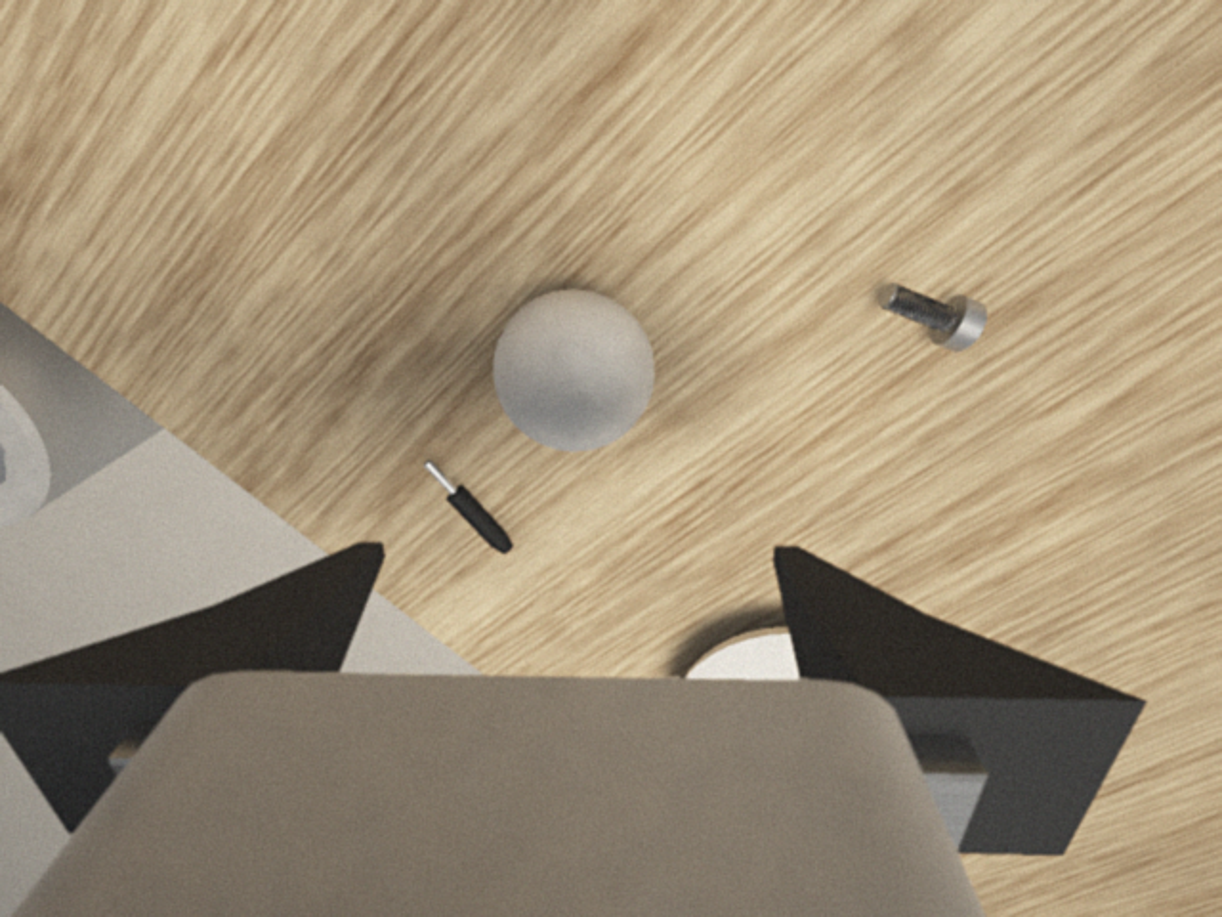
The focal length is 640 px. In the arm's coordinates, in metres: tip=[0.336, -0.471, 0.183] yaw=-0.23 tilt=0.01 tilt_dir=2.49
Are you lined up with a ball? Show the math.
Ball: at (573, 369)
Spot straight below the gripper: (600, 386)
Gap right in the image ≈ -0.009 m
Gap up in the image ≈ 0.006 m
Image right, in the arm's axes = (cos(yaw), sin(yaw)) = (cos(-0.23), sin(-0.23)) = (0.974, -0.228)
Image up, in the arm's axes = (-sin(yaw), cos(yaw)) = (0.228, 0.974)
Move = gap right * image right + gap up * image up = -0.009 * (0.974, -0.228) + 0.006 * (0.228, 0.974) = (-0.007, 0.008) m
Target = tip + move = (0.336, -0.471) + (-0.007, 0.008) = (0.329, -0.463) m
Length of the move = sqrt((-0.007)^2 + 0.008^2) = 0.011 m
Lined up (within 0.02 m)? 0.011 < 0.02, so yes
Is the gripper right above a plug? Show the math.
Plug: at (472, 512)
Spot straight below the gripper: (600, 386)
Gap right in the image ≈ -0.060 m
Gap up in the image ≈ -0.077 m
Image right, in the arm's axes = (cos(yaw), sin(yaw)) = (cos(-0.23), sin(-0.23)) = (0.974, -0.228)
Image up, in the arm's axes = (-sin(yaw), cos(yaw)) = (0.228, 0.974)
Move = gap right * image right + gap up * image up = -0.060 * (0.974, -0.228) + (-0.077) * (0.228, 0.974) = (-0.076, -0.061) m
Target = tip + move = (0.336, -0.471) + (-0.076, -0.061) = (0.260, -0.532) m
Length of the move = sqrt((-0.076)^2 + (-0.061)^2) = 0.097 m
Lined up (within 0.02 m)? 0.097 >= 0.02, so no
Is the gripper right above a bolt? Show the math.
Bolt: at (942, 318)
Spot straight below the gripper: (600, 386)
Gap right in the image ≈ 0.120 m
Gap up in the image ≈ 0.011 m
Image right, in the arm's axes = (cos(yaw), sin(yaw)) = (cos(-0.23), sin(-0.23)) = (0.974, -0.228)
Image up, in the arm's axes = (-sin(yaw), cos(yaw)) = (0.228, 0.974)
Move = gap right * image right + gap up * image up = 0.120 * (0.974, -0.228) + 0.011 * (0.228, 0.974) = (0.119, -0.017) m
Target = tip + move = (0.336, -0.471) + (0.119, -0.017) = (0.455, -0.488) m
Length of the move = sqrt(0.119^2 + (-0.017)^2) = 0.120 m
Lined up (within 0.02 m)? 0.120 >= 0.02, so no
